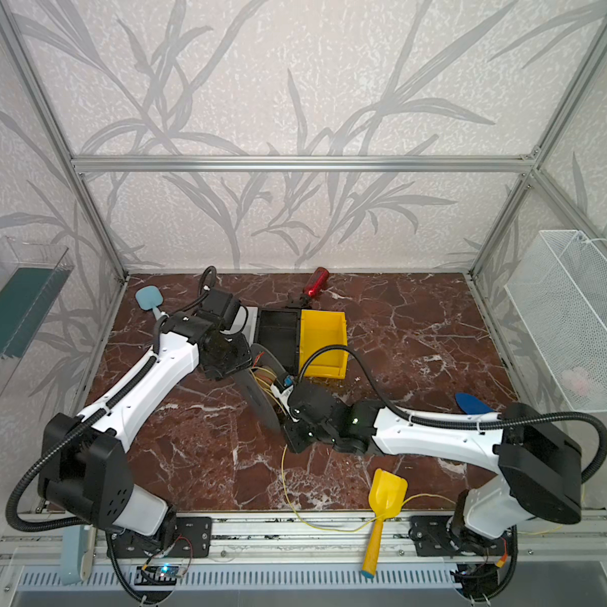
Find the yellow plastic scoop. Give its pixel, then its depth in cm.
(387, 489), 80.4 cm
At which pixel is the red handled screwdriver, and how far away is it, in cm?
(319, 279), 118.3 cm
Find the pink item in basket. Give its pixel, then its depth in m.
(577, 378), 0.744 m
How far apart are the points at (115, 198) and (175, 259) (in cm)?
26.7
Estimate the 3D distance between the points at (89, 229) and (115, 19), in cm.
54.3
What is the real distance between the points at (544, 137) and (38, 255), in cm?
126.3
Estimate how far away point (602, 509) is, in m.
0.796
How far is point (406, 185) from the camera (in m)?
1.052
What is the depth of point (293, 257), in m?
1.239
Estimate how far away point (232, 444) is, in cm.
87.9
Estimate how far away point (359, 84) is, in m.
0.845
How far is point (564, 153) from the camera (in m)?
0.898
